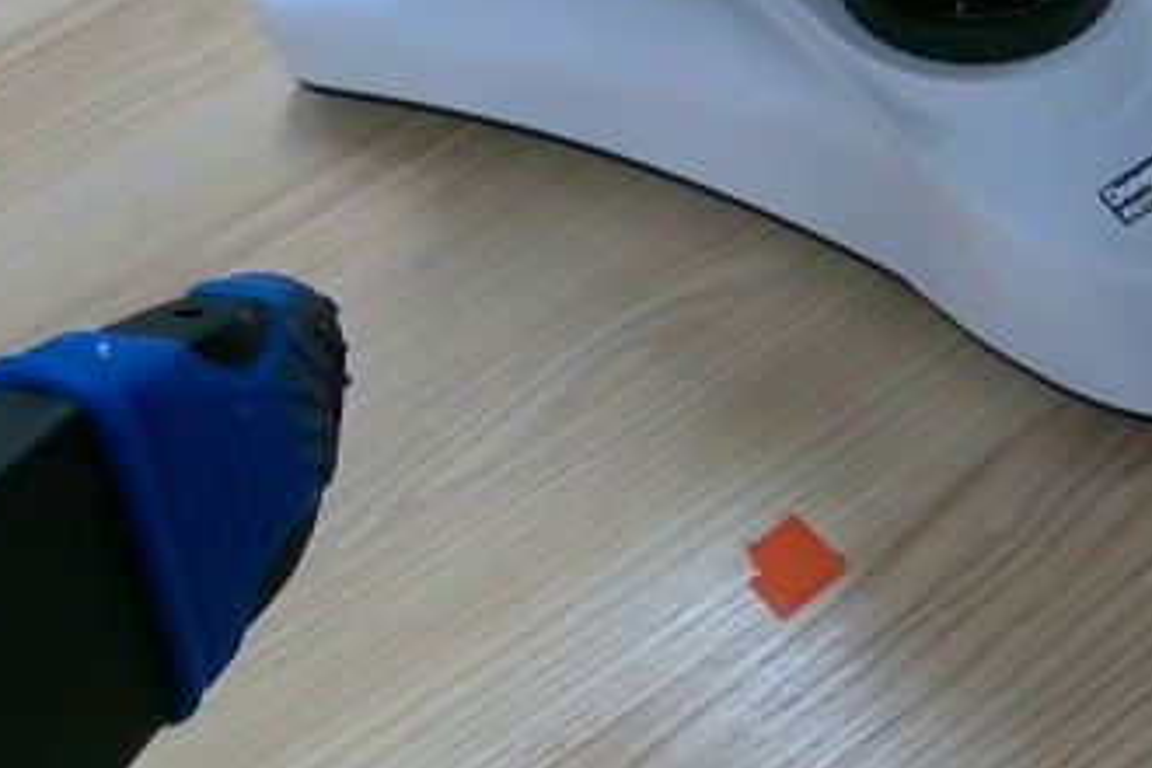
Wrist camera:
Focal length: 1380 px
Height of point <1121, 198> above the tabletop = 55mm
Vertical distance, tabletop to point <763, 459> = 0mm
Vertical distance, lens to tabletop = 286mm
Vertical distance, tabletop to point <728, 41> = 59mm
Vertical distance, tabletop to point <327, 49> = 30mm
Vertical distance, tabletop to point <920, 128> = 65mm
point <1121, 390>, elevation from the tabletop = 21mm
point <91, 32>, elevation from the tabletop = 0mm
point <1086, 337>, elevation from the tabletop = 33mm
